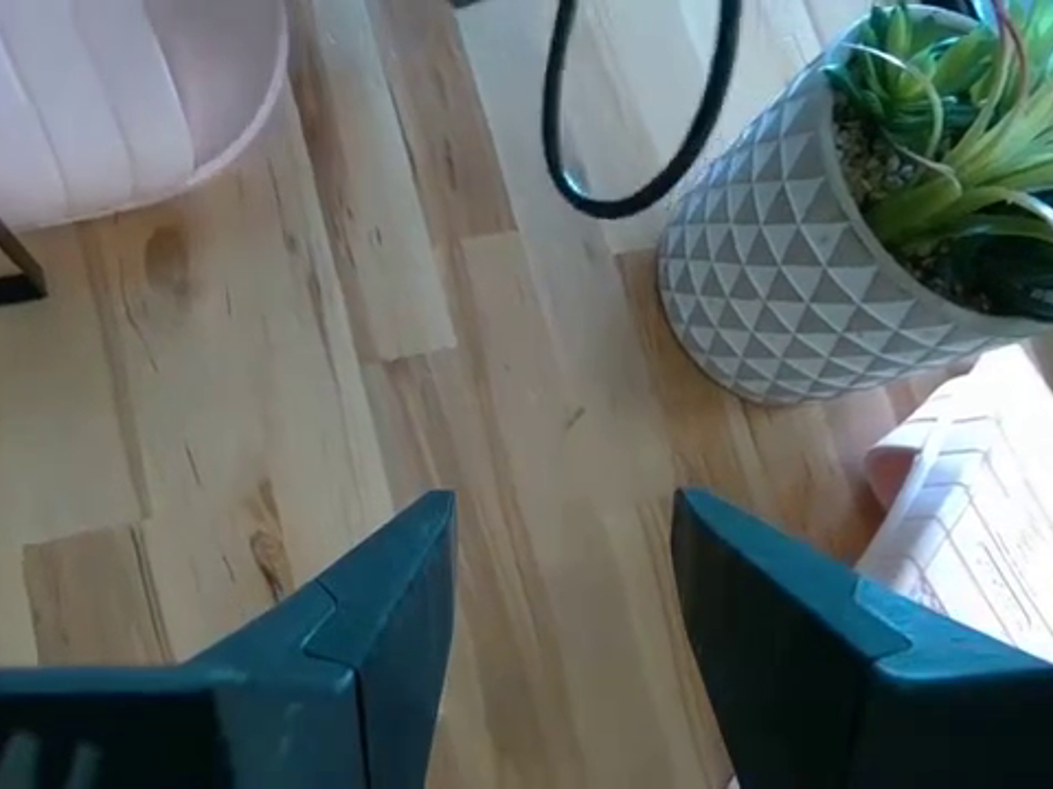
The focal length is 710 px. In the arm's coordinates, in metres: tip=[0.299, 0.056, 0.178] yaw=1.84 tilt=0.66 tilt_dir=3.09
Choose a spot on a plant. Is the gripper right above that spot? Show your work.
Plant: pixel (977, 132)
Spot straight below the gripper: (420, 559)
Error right in the image ≈ 0.146 m
Error up in the image ≈ 0.123 m
Image right, in the arm's axes = (cos(yaw), sin(yaw)) = (cos(1.84), sin(1.84)) = (-0.266, 0.964)
Image up, in the arm's axes = (-sin(yaw), cos(yaw)) = (-0.964, -0.266)
Move = error right · image right + error up · image up = 0.146 · (-0.266, 0.964) + 0.123 · (-0.964, -0.266) = (-0.157, 0.108) m
Goal = tip + move = (0.299, 0.056) + (-0.157, 0.108) = (0.142, 0.164) m
Length of the move = √((-0.157)² + 0.108²) = 0.191 m
Lined up (within 0.02 m)? 0.191 ≥ 0.02, so no
